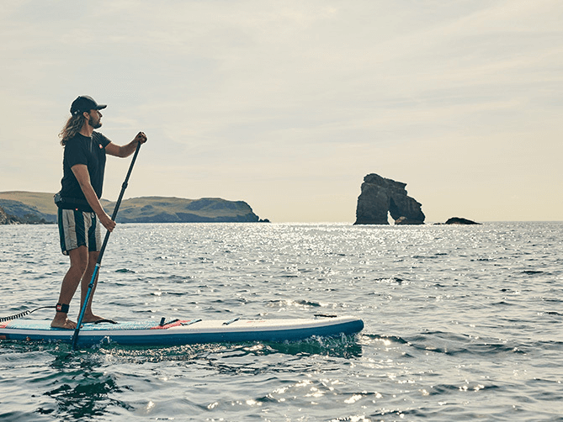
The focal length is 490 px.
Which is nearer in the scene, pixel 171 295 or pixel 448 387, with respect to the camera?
pixel 448 387

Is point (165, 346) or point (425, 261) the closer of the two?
point (165, 346)

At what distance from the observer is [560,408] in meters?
5.21

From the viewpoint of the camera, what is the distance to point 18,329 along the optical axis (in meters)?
7.47

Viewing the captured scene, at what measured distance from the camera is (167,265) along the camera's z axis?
82.5 feet

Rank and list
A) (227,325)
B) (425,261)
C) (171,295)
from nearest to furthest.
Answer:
(227,325) < (171,295) < (425,261)

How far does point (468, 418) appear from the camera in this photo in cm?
484

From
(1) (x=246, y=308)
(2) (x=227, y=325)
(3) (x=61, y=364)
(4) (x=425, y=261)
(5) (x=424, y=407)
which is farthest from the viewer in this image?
(4) (x=425, y=261)

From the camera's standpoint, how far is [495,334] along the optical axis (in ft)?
28.8

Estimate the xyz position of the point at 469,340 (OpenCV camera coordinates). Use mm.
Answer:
(3140, 2170, 8285)

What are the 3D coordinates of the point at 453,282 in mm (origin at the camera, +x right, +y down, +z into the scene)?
(6025, 2508, 17357)

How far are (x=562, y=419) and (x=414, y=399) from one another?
1.39 m

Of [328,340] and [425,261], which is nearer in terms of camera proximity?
[328,340]

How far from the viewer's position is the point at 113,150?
766cm

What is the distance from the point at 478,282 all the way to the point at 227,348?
12.7m

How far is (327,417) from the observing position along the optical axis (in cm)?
472

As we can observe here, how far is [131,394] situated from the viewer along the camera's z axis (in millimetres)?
5279

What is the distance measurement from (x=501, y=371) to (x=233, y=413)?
3791 mm

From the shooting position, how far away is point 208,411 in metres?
4.84

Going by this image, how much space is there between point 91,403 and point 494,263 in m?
24.7

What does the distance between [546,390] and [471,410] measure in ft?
4.44

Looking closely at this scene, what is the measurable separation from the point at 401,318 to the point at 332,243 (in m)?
45.6

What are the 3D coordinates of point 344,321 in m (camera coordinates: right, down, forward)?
(0.98, 1.72, 7.60)
